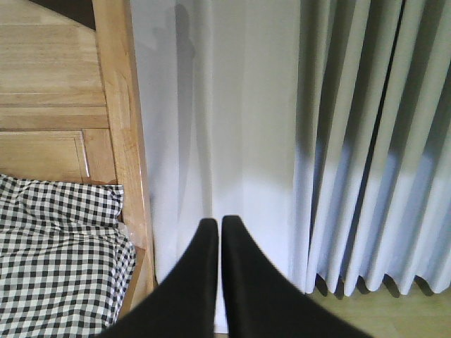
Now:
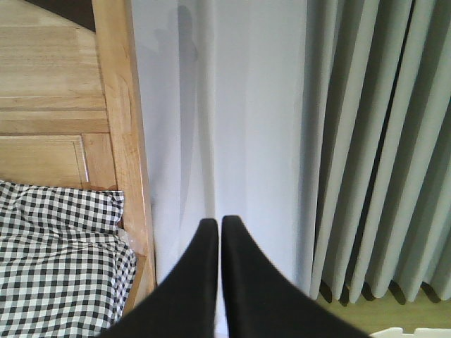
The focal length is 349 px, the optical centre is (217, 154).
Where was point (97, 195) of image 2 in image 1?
[97, 189]
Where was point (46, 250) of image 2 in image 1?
[49, 242]
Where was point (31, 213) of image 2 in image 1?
[33, 207]
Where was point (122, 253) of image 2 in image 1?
[122, 245]
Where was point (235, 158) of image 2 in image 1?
[231, 154]
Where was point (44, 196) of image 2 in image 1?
[45, 190]
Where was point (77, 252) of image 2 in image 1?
[78, 243]
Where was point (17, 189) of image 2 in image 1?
[19, 183]
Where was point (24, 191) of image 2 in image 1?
[26, 186]
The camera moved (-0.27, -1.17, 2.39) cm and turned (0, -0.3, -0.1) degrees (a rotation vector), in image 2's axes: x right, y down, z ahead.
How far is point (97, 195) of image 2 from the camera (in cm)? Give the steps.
Same point in image 1: (97, 189)
Lens distortion: small
Without the rotation = (97, 189) rotated by (0, 0.3, 0.1) degrees = (99, 189)
Shift in y = 189 - 195 = -6 px, too small to triangulate
Depth ≈ 83.1 cm
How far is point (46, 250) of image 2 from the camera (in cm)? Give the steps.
Same point in image 1: (49, 242)
Lens distortion: small
Without the rotation = (49, 242) rotated by (0, 0.3, 0.1) degrees = (51, 241)
Shift in y = 241 - 250 = -9 px, too small to triangulate
Depth ≈ 71.0 cm
